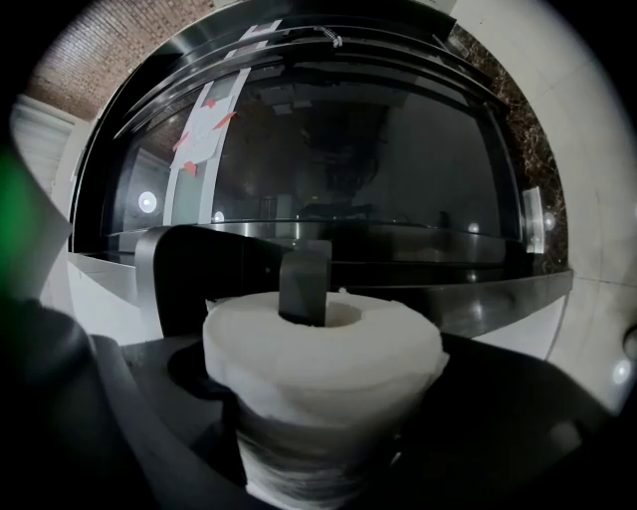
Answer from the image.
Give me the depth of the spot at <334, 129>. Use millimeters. Estimated at 346 mm.
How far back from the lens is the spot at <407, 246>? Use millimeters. It's roughly 332 mm from the lens.
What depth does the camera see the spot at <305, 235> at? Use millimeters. The depth is 348 mm.
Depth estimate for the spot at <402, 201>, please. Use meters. The camera is 0.337 m from the spot at <402, 201>.
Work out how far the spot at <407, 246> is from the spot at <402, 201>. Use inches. My estimate is 4.5 in.
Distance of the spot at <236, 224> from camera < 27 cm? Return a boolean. False
